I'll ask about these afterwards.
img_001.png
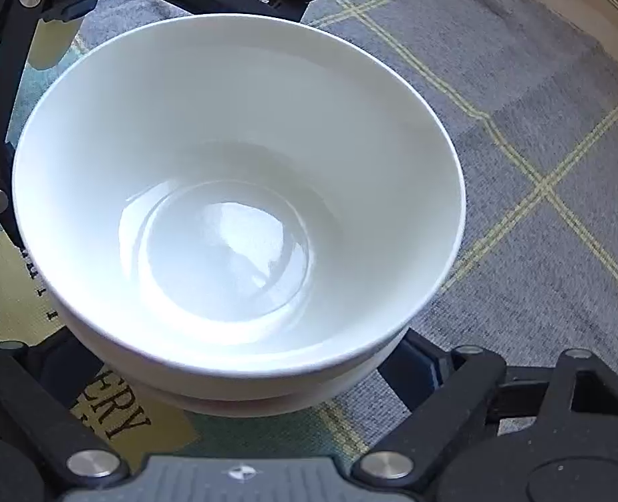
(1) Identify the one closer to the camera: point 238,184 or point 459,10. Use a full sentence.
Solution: In the comparison between point 238,184 and point 459,10, the closer to the camera is point 238,184.
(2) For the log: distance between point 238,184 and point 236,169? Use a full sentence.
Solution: The real-world distance between point 238,184 and point 236,169 is approximately 0.5 centimeters.
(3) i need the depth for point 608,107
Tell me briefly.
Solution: Point 608,107 is at a depth of 28.0 centimeters.
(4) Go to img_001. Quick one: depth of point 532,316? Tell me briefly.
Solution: The distance from the camera to point 532,316 is 20.8 centimeters.
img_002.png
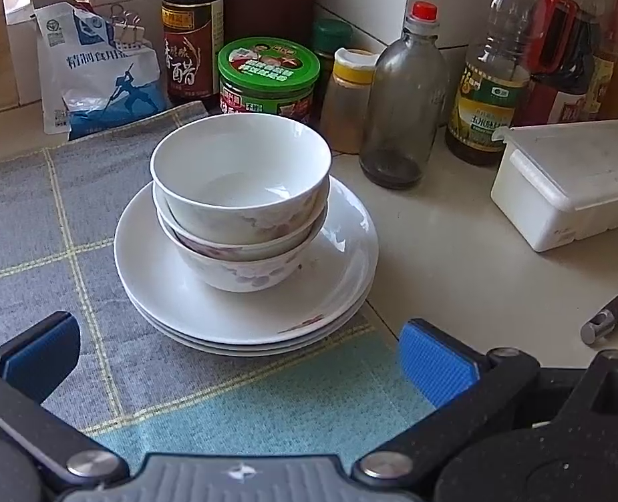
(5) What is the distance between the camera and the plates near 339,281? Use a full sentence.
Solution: From the lens, the plates near 339,281 are about 34.0 centimeters away.
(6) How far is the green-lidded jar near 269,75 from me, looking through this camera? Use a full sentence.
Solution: The distance from the camera to the green-lidded jar near 269,75 is 46.3 centimeters.
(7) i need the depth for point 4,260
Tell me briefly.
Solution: In camera coordinates, point 4,260 has a depth of 35.4 centimeters.
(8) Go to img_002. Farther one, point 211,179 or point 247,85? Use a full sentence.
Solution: As for point 211,179 and point 247,85, the farther away is point 247,85.
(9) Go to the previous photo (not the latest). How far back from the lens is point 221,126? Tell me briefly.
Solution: The range from the camera to point 221,126 is 14.9 centimeters.
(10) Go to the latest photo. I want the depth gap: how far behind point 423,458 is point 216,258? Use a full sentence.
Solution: The difference in camera distance, point 216,258 minus point 423,458, is 22.5 centimeters.
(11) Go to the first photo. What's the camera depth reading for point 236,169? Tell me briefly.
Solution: The picture puts point 236,169 at a depth of 15.4 centimeters.
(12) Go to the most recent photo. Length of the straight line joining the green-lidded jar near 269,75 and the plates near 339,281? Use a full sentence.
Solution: The straight-line distance between the green-lidded jar near 269,75 and the plates near 339,281 is 23.5 centimeters.
